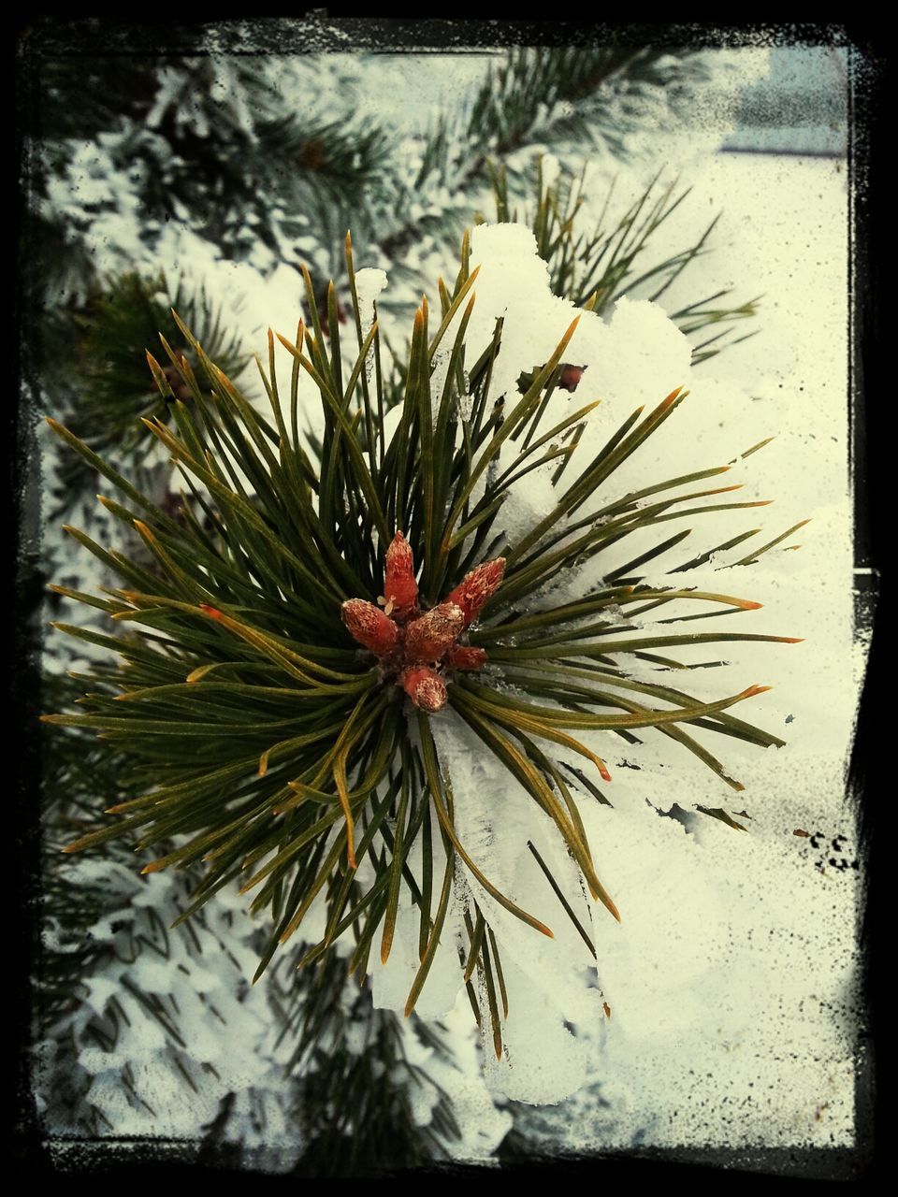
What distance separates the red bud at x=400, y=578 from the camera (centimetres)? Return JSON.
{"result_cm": 15.5}

